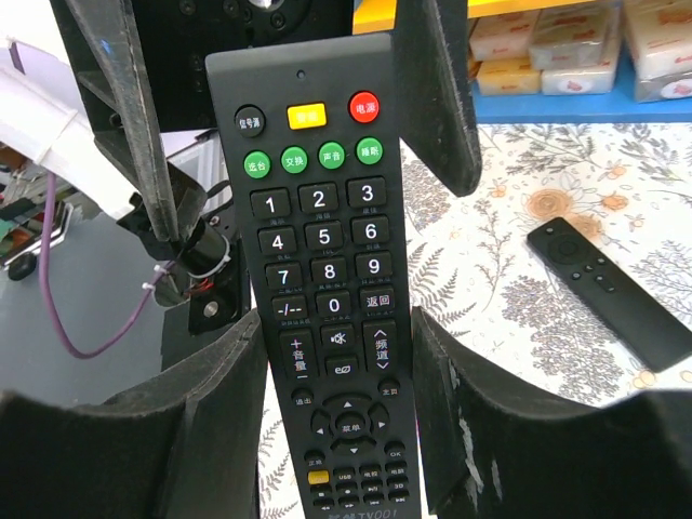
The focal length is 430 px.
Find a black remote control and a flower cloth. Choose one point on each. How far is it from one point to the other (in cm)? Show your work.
Black remote control: pixel (306, 110), depth ≈ 10.4 cm
Flower cloth: pixel (616, 178), depth ≈ 39.8 cm
Gap in the image plane ≈ 26.9 cm
Depth gap = 39.8 − 10.4 = 29.4 cm
Total distance = √(gap in the image plane² + depth gap²) = √(26.9² + 29.4²) = 39.8 cm
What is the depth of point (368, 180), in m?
0.111
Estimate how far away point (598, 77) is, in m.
0.430
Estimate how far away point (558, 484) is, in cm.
3.0
